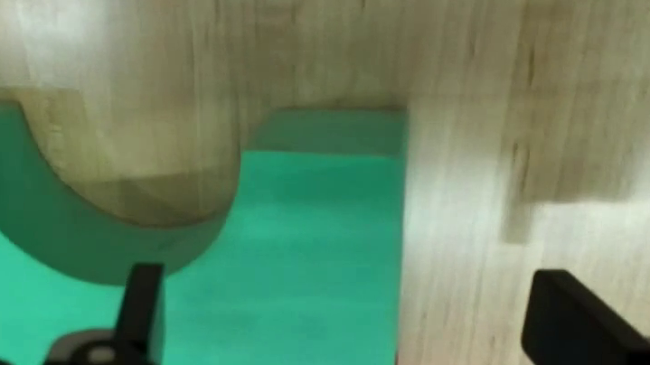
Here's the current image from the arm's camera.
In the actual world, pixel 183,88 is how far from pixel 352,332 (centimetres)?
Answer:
8.2 cm
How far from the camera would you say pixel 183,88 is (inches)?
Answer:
7.3 in
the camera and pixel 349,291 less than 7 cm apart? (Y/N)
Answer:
N
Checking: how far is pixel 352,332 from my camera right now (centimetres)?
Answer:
16.6 cm
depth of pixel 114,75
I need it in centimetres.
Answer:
18.7 cm
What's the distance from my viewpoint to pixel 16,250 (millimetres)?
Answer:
171 mm
